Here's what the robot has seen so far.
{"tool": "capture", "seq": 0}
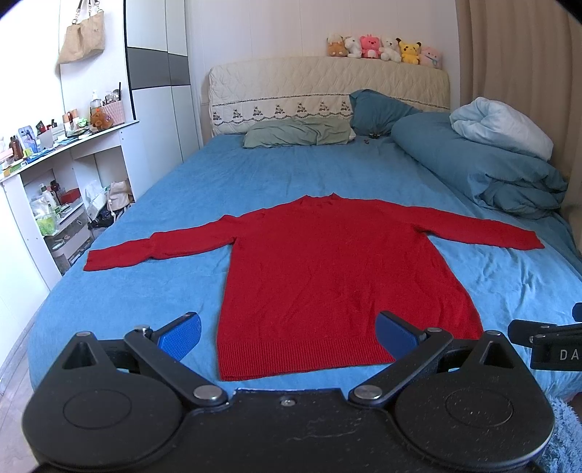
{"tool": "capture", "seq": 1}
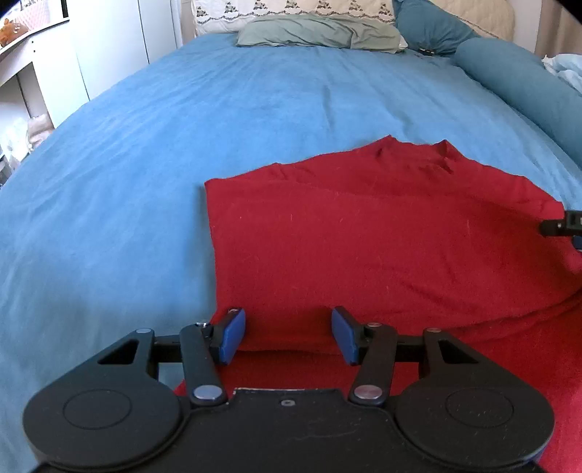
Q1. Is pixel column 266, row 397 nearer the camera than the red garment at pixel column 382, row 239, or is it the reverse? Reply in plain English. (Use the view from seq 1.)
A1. Between pixel column 266, row 397 and the red garment at pixel column 382, row 239, the one closer to the camera is pixel column 266, row 397.

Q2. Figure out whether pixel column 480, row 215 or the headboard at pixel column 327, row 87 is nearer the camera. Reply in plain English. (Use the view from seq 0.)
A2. Checking the headboard at pixel column 327, row 87 against pixel column 480, row 215, the one with less depth is pixel column 480, row 215.

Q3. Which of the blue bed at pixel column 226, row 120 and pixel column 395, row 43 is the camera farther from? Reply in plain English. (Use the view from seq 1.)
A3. Of the blue bed at pixel column 226, row 120 and pixel column 395, row 43, the more distant from the viewpoint is pixel column 395, row 43.

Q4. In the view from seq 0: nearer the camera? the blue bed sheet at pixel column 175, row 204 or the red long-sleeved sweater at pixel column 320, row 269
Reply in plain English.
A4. Of the two, the blue bed sheet at pixel column 175, row 204 and the red long-sleeved sweater at pixel column 320, row 269, the one nearest the camera is the red long-sleeved sweater.

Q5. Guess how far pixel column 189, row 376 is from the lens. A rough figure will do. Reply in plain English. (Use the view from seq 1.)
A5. From the lens, pixel column 189, row 376 is about 0.07 m away.

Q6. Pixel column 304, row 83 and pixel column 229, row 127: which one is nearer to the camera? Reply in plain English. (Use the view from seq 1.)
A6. The nearer to the camera, of pixel column 304, row 83 and pixel column 229, row 127, is pixel column 229, row 127.

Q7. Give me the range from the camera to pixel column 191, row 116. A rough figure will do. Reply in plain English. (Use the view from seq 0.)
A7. The depth of pixel column 191, row 116 is 1.76 m.

